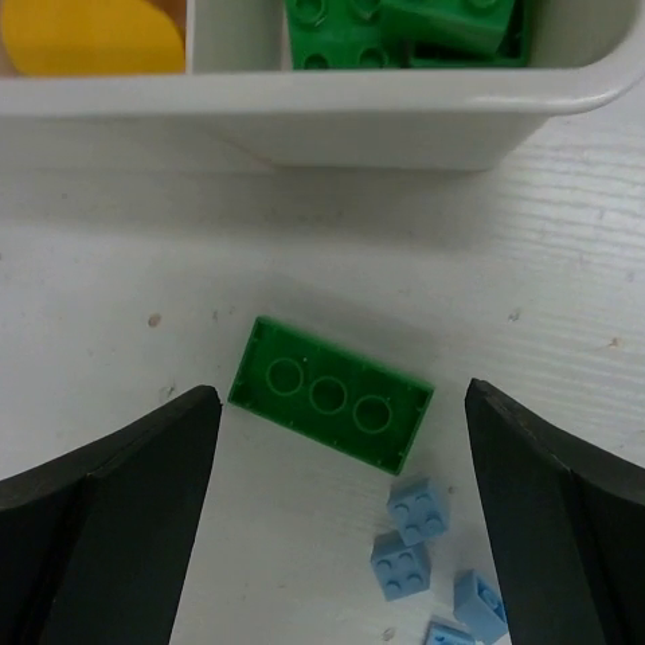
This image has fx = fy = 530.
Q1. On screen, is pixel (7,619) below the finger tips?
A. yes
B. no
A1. A

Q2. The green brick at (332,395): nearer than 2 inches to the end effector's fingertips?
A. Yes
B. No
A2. A

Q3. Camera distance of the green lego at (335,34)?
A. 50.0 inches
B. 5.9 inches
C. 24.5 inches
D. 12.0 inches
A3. B

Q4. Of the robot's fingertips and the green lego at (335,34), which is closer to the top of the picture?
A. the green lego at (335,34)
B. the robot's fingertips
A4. A

